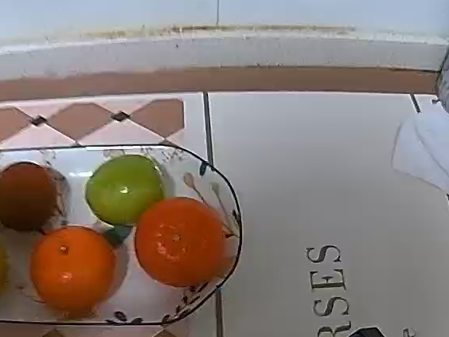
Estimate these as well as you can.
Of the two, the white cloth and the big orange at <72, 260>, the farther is the white cloth.
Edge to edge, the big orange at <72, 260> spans 61 mm.
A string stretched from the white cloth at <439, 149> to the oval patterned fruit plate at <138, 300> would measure 310 mm.
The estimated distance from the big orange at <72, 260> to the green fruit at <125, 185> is 70 mm.
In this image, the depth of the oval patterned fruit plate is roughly 356 mm.
